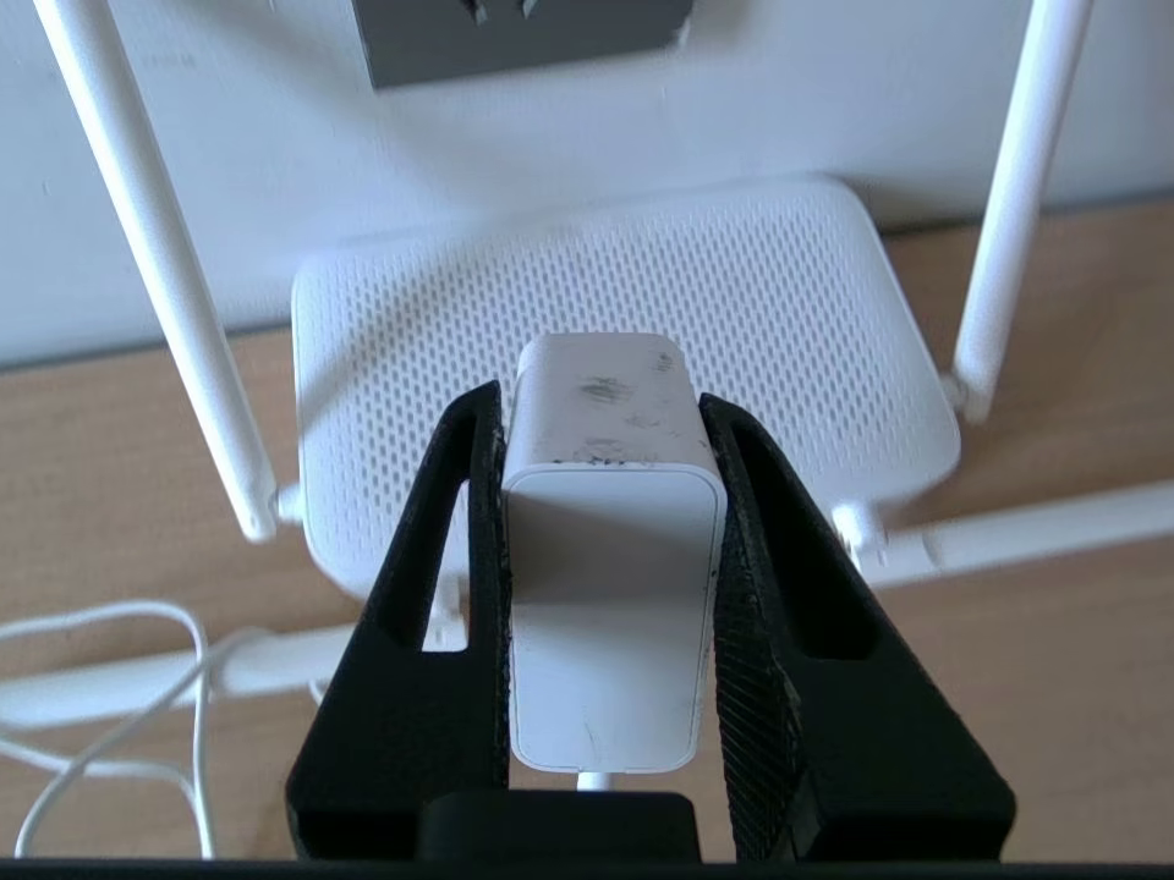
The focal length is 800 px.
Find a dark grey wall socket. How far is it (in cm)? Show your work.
Position in the image: (429, 38)
Edges: (365, 44), (675, 44)
Span in pixels = 675 − 365 = 310 px
Real span ≈ 8.1 cm
Depth = focal length × real span / span in pixels = 800 × 8.1 / 310 = 20.9 cm
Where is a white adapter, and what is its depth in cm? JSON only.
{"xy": [614, 493], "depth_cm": 10.3}
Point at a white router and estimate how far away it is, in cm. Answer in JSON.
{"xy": [740, 270], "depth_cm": 23.8}
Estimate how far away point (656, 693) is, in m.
0.119
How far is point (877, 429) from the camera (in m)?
0.217
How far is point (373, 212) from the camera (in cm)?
24.3
